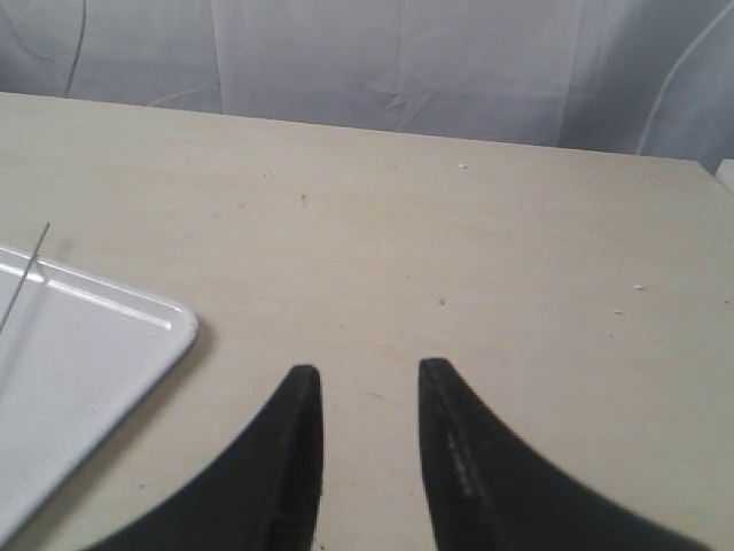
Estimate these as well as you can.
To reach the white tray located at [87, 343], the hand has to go left.
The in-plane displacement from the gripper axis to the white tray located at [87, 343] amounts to 174 millimeters left and 106 millimeters down.
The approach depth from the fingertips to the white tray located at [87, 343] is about 218 millimeters.
